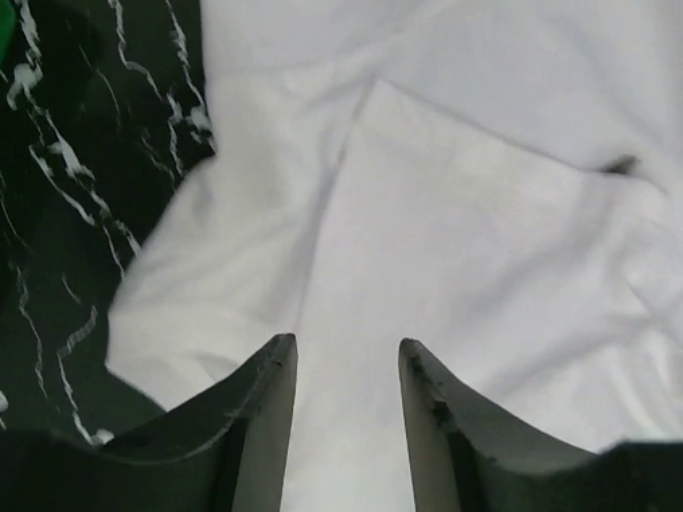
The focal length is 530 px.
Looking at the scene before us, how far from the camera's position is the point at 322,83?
0.257 meters

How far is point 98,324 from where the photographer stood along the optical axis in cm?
26.7

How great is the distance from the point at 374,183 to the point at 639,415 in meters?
0.205

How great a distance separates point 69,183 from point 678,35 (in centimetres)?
31.2

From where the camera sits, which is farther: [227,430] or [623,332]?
[623,332]

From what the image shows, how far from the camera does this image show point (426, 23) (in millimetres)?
256

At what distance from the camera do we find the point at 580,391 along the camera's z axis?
0.288 meters

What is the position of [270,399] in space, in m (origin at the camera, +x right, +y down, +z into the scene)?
(-0.014, 0.028, 0.103)

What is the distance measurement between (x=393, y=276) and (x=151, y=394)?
0.464 feet

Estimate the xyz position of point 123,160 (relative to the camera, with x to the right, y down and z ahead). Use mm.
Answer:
(-105, -46, 256)

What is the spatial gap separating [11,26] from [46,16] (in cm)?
1.5

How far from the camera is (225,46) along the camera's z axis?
25.2 cm

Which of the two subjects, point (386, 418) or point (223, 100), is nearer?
point (223, 100)

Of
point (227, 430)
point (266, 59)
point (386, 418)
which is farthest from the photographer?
point (386, 418)

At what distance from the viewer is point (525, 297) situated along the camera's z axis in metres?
0.276

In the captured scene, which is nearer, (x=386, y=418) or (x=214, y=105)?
(x=214, y=105)

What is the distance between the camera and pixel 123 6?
24.7 centimetres

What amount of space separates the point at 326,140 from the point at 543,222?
4.77 inches

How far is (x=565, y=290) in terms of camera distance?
0.278 meters

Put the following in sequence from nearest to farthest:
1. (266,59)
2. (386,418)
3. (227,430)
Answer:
(227,430) < (266,59) < (386,418)

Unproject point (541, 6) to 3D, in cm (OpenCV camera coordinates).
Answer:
(9.8, -12.2, 25.8)

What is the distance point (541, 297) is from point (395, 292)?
0.258 ft

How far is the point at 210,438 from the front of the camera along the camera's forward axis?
2.91 inches
